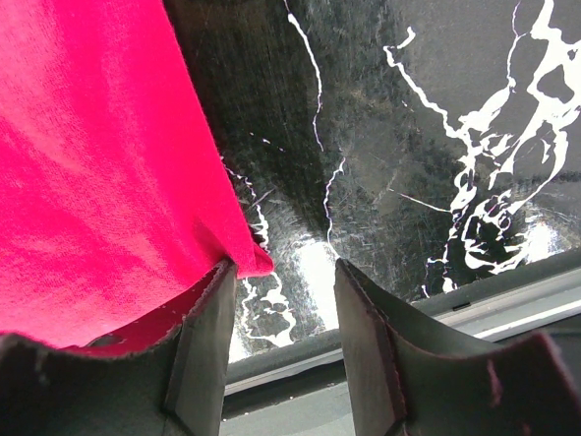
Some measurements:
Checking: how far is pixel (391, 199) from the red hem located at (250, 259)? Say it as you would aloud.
Sixty millimetres

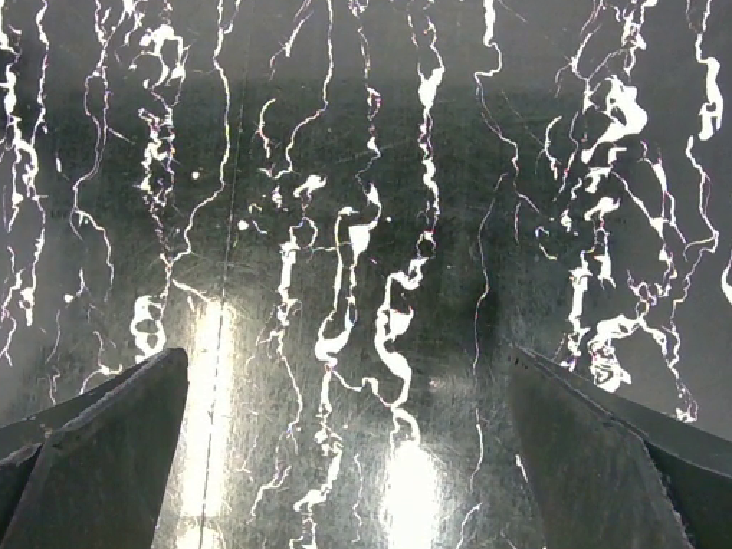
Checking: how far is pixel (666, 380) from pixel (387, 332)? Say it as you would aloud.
One hundred seventy-nine millimetres

